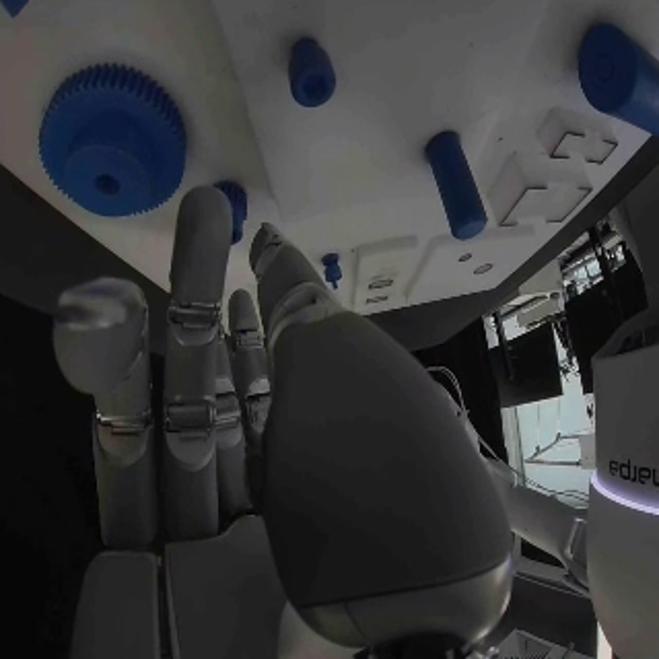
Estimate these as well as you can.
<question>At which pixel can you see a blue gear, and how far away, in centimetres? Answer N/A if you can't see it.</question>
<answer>column 112, row 139, 6.8 centimeters</answer>
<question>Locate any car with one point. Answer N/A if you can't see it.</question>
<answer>N/A</answer>
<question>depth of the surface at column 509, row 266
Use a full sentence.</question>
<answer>The surface at column 509, row 266 is at a depth of 29.7 centimeters.</answer>
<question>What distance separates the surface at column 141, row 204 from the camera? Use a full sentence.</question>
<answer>The surface at column 141, row 204 has a depth from the camera of 9.8 centimeters.</answer>
